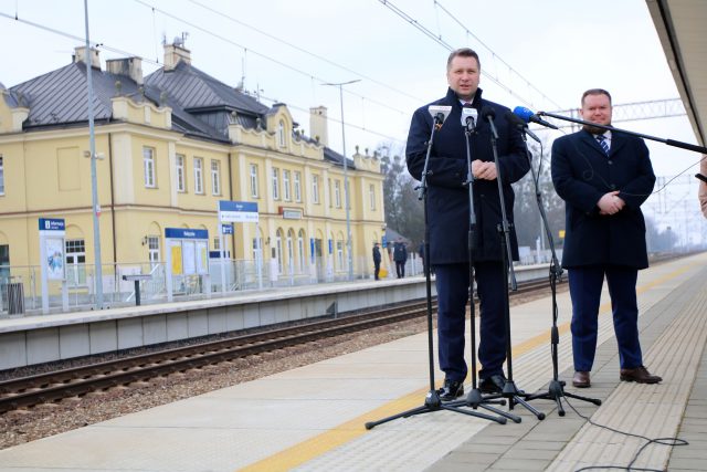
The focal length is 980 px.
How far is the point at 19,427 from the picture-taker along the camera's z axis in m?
9.01

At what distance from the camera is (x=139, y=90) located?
48.3m

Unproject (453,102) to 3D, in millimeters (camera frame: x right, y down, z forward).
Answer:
(654, -875, 6426)

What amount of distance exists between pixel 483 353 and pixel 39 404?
5997 millimetres

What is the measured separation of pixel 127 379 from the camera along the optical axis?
12219mm

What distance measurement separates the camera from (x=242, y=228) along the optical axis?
5222 centimetres

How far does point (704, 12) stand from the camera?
12445 mm

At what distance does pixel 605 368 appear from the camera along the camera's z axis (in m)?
7.98

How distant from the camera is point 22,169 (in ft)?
149

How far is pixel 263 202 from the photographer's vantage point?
5519 cm

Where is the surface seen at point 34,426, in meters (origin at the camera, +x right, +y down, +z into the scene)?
(-2.91, 1.74, 8.98)

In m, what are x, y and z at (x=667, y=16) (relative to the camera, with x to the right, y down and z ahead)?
(4.10, -2.87, 12.81)

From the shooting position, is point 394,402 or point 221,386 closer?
point 394,402

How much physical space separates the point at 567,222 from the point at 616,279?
21.1 inches

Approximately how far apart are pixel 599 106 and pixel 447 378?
218cm

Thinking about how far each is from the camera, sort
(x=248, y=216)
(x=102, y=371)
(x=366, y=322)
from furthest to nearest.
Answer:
1. (x=248, y=216)
2. (x=366, y=322)
3. (x=102, y=371)

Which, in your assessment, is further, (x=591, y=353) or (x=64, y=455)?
(x=591, y=353)

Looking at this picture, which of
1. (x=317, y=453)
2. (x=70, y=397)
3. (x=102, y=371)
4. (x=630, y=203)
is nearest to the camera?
(x=317, y=453)

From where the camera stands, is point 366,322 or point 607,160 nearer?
point 607,160

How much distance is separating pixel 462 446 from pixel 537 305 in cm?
1580

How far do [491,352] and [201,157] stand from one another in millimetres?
45265

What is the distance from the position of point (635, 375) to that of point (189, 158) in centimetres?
4381

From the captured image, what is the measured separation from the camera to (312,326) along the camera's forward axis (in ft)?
68.1
